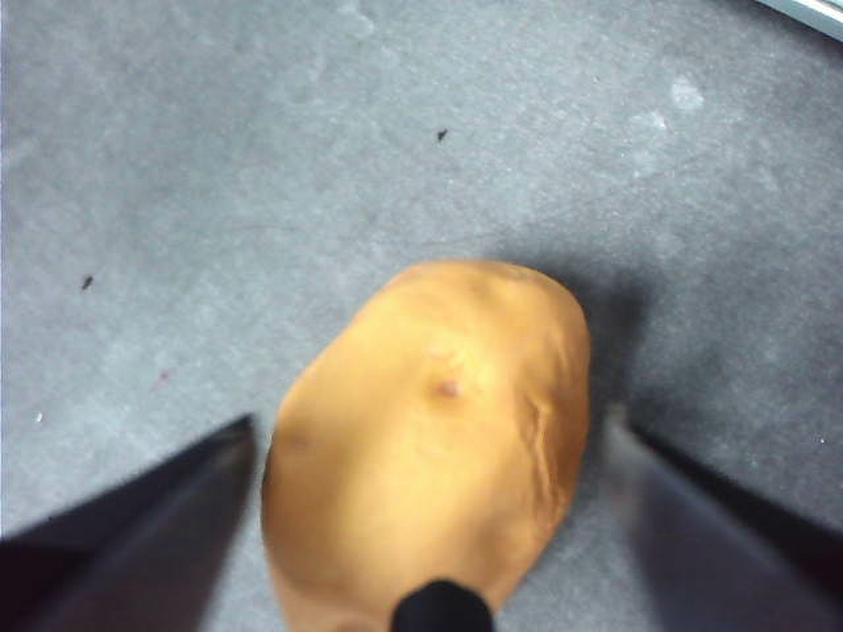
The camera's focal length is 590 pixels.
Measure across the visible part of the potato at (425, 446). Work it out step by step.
Physical span ≈ 6.1 cm
Opposite edges: (271, 446), (582, 446)
Apparent span = 582 - 271 = 311 px
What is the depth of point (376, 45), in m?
0.189
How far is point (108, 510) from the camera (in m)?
0.087
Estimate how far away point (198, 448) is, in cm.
11.0
